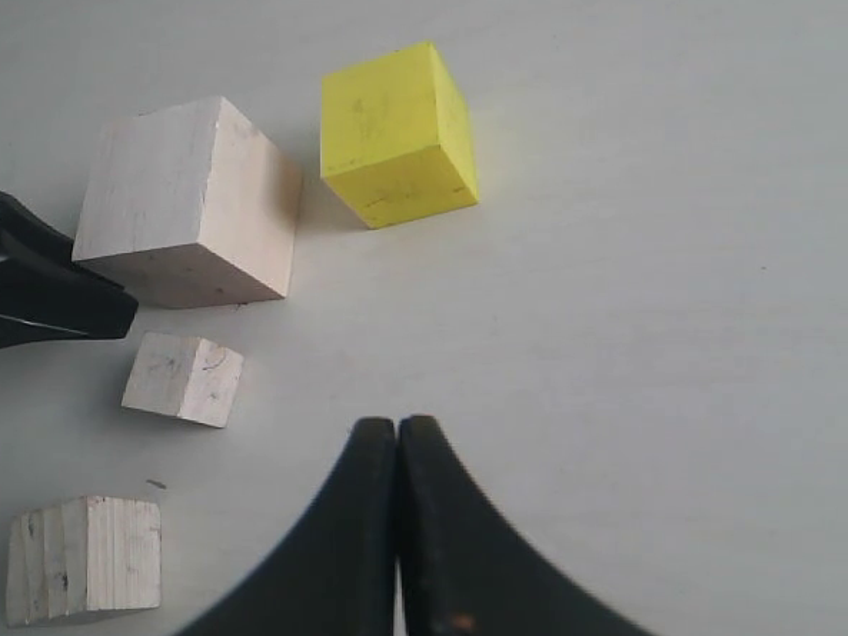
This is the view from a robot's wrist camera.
Q: How far does the yellow cube at 395,119 lie from the point of view of this shot (inches)? Number only.
A: 12.8
Q: How far does the small cube at 83,555 lie from the point of view of this shot (inches)? Number only.
A: 12.7
Q: How far does the large cube at 192,197 lie from the point of view of this shot (inches)? Number only.
A: 13.1
Q: Alignment to the small cube at 83,555, two components please: lateral and vertical. Answer in inches.
A: 5.4 to the left, 6.2 down
Q: In this picture, the large cube at 192,197 is left of the gripper or right?
A: left
